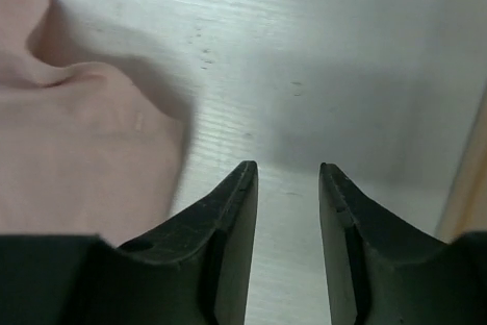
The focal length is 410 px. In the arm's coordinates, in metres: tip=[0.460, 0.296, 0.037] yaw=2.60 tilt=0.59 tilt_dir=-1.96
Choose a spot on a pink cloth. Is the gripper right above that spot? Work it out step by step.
Pink cloth: at (67, 151)
Going straight down, the gripper lands at: (286, 138)
Error right in the picture ≈ -0.099 m
Error up in the picture ≈ -0.010 m
Picture right, in the arm's axes = (cos(yaw), sin(yaw)) = (cos(2.60), sin(2.60)) = (-0.857, 0.516)
Picture up, in the arm's axes = (-sin(yaw), cos(yaw)) = (-0.516, -0.857)
Move = error right × picture right + error up × picture up = -0.099 × (-0.857, 0.516) + (-0.010) × (-0.516, -0.857) = (0.090, -0.043) m
Goal = tip + move = (0.460, 0.296) + (0.090, -0.043) = (0.550, 0.253) m
Distance to move = √(0.090² + (-0.043)²) = 0.100 m
Lined up (within 0.02 m)? 0.100 ≥ 0.02, so no
